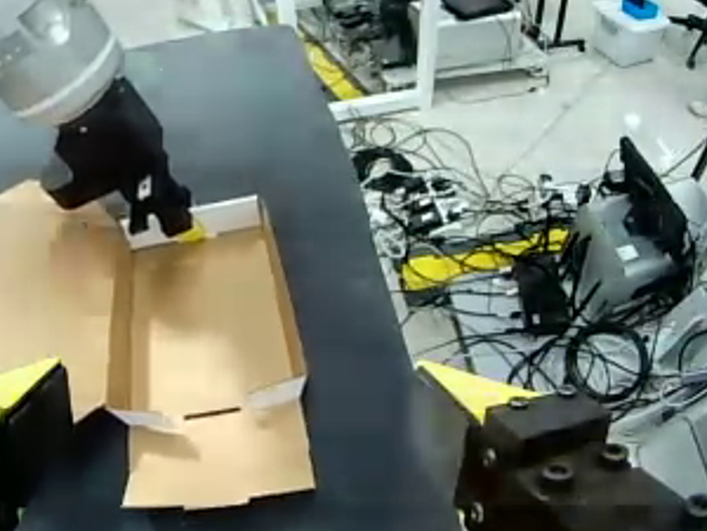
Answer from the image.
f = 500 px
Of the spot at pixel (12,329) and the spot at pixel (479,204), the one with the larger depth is the spot at pixel (479,204).
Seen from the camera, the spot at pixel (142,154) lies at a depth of 0.350m.
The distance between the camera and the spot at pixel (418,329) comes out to 1.242m.
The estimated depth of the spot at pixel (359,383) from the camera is 0.390m.
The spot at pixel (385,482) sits 0.341m from the camera.
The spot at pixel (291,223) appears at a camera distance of 0.488m.
